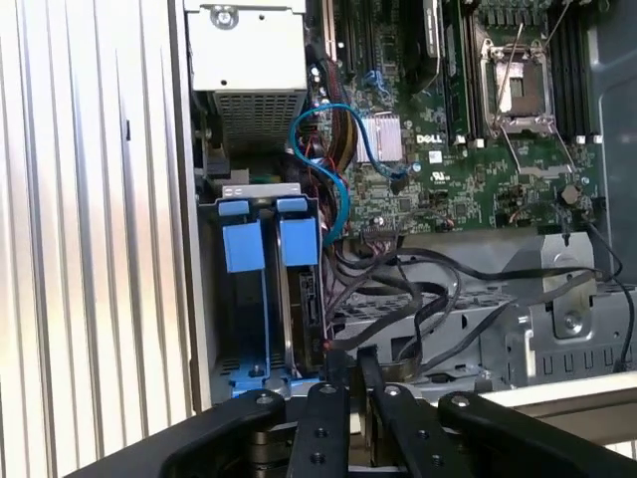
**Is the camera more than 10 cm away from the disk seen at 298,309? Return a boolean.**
true

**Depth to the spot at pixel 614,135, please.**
40 cm

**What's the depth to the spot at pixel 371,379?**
12 cm

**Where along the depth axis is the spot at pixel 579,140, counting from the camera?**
40 cm

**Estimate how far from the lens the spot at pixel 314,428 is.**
9 cm

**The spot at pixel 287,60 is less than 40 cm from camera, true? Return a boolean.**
true

